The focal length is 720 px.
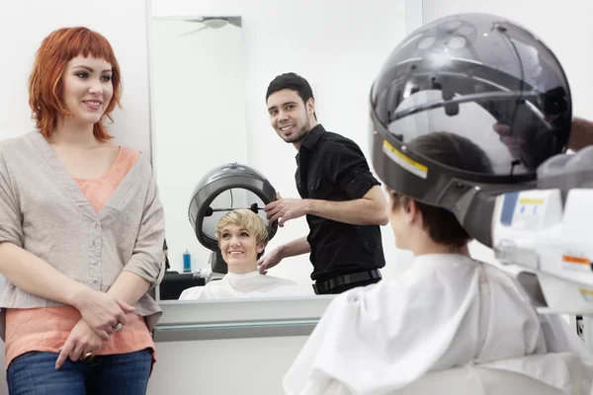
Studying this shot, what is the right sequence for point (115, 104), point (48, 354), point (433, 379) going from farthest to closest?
1. point (115, 104)
2. point (48, 354)
3. point (433, 379)

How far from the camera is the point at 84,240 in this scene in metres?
2.21

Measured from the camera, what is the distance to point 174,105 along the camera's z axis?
8.90ft

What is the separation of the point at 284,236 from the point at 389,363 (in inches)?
58.9

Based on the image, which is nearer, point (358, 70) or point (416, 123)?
point (416, 123)

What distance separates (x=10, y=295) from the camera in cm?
219

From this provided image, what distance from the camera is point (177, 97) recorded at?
271cm

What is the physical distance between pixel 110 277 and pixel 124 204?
0.24 m

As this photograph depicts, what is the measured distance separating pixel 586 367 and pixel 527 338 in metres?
0.12

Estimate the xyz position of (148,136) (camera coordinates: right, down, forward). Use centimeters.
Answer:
(-56, -23, 269)

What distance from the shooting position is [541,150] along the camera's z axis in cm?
130

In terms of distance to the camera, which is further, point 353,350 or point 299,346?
point 299,346

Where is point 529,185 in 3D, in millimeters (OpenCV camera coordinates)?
(415, -22, 1277)

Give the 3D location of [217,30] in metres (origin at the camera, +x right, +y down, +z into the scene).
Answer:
(-0.31, -0.65, 2.79)

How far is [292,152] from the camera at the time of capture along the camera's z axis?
9.12 feet

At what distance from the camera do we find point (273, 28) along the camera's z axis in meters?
2.82

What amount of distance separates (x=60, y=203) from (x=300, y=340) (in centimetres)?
103

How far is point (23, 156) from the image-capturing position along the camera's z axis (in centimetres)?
227

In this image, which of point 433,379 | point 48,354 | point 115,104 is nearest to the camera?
point 433,379

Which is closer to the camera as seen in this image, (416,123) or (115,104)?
(416,123)

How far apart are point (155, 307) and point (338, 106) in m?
1.05

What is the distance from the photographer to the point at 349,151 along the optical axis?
109 inches

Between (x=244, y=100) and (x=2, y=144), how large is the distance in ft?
2.98
